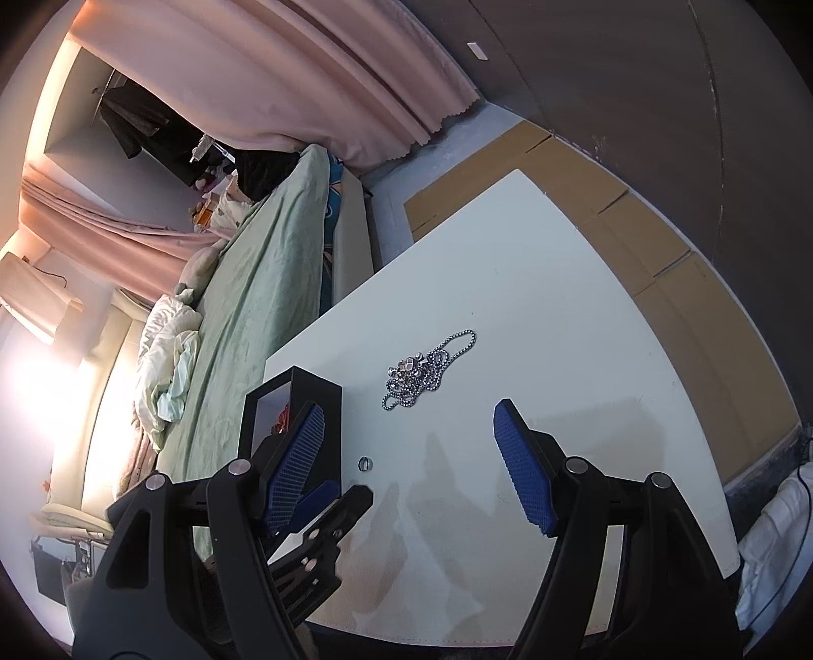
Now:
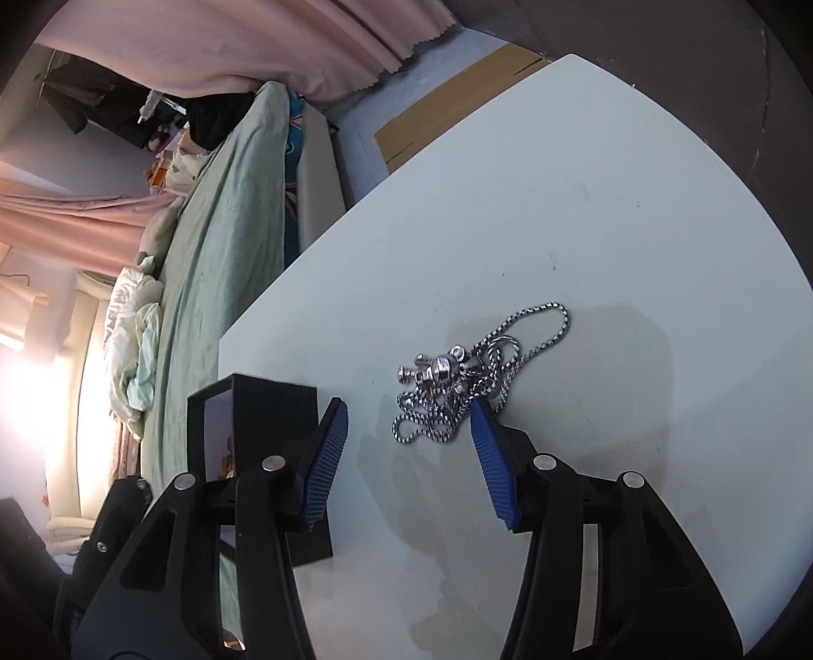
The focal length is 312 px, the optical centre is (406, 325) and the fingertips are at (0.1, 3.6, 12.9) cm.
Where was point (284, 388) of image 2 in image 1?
[325, 384]
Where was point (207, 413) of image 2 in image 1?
[258, 410]
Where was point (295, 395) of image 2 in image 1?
[330, 391]
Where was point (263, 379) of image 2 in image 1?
[310, 373]
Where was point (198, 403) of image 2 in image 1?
[254, 400]
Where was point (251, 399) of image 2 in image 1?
[303, 390]
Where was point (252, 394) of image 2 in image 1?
[304, 386]
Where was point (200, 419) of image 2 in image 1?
[252, 415]
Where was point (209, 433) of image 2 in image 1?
[257, 426]
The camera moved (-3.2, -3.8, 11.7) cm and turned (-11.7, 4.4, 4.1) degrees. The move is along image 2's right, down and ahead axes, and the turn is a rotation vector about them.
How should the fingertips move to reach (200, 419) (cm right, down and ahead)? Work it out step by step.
In image 1: (252, 415)
Lens distortion: too large to triangulate
Depth by eye ≈ 20.1 cm
Right of the camera ≈ -16.4 cm
Down from the camera ≈ 7.5 cm
From the fingertips = (right, down, depth) - fingertips = (-16.4, 7.5, 20.1) - (0.1, 3.6, 12.9) = (-16.5, 3.9, 7.2) cm
Between the fingers? no
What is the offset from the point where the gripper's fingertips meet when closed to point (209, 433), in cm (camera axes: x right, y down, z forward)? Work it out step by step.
In image 1: (257, 426)
Lens distortion: too large to triangulate
Depth by eye ≈ 20.1 cm
Right of the camera ≈ -15.7 cm
Down from the camera ≈ 8.6 cm
From the fingertips = (right, down, depth) - fingertips = (-15.7, 8.6, 20.1) - (0.1, 3.6, 12.9) = (-15.8, 5.0, 7.2) cm
Between the fingers? no
